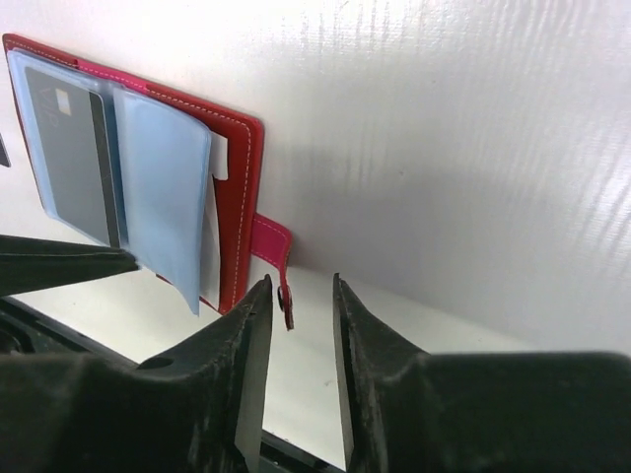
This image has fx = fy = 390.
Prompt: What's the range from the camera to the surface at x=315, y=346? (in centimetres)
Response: Approximately 18.9 cm

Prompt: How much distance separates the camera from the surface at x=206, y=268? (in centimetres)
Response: Approximately 18.6 cm

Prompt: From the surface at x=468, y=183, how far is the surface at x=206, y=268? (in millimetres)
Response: Approximately 124 mm

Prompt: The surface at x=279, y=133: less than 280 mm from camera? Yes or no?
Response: Yes

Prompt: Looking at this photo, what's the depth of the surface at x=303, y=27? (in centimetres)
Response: Approximately 12.6 cm

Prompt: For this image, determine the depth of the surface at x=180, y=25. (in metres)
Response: Approximately 0.147 m

